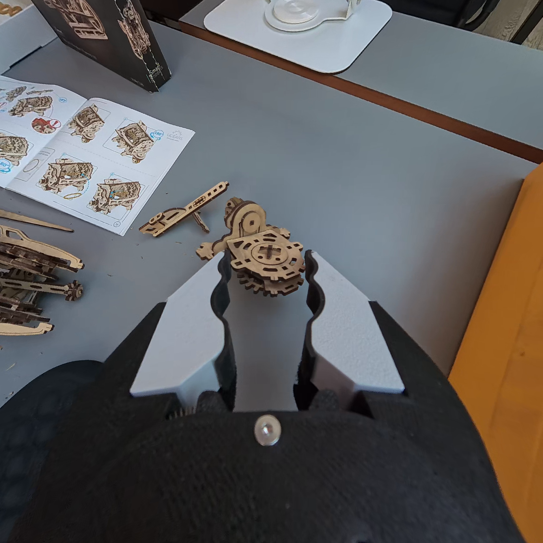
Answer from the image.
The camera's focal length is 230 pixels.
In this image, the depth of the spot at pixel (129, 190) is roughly 23.1 centimeters.
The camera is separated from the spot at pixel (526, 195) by 19.4 centimeters.
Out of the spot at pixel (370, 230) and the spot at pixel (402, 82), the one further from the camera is the spot at pixel (402, 82).
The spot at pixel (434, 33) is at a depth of 29.3 centimeters.
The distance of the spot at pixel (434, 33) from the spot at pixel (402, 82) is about 10.5 centimeters.
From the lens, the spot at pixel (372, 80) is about 26.9 centimeters away.
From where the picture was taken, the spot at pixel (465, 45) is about 28.2 centimeters away.
